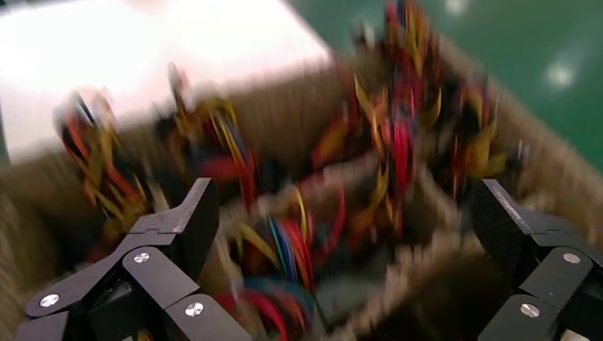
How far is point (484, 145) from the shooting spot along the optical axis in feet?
0.977

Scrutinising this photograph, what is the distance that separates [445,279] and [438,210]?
60mm

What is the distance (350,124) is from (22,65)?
0.705 m

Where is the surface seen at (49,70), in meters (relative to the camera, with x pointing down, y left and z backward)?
(-0.186, 0.463, -0.732)

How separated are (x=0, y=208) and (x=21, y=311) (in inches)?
2.94

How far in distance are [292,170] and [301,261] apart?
0.156m

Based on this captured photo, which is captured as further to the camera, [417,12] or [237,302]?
[417,12]

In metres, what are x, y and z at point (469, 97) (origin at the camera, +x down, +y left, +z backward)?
(-0.054, -0.125, -0.283)

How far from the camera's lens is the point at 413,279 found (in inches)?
10.12

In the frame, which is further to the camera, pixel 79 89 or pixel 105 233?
pixel 79 89

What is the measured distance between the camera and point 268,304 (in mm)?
236

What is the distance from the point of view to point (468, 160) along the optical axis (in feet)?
1.019

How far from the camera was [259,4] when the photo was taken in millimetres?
825

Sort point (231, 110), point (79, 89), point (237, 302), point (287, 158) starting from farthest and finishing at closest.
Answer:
point (79, 89)
point (287, 158)
point (231, 110)
point (237, 302)

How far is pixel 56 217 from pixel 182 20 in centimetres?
59.5

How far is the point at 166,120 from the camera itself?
0.285 metres

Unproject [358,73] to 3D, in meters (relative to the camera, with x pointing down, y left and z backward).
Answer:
(-0.088, -0.052, -0.353)

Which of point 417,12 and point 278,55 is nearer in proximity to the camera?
point 417,12

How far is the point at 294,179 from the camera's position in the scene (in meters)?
0.409

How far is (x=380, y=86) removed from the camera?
1.195 feet

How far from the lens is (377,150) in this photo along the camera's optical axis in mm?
285

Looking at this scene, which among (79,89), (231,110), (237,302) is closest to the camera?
(237,302)

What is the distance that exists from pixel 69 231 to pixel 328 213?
0.216 meters
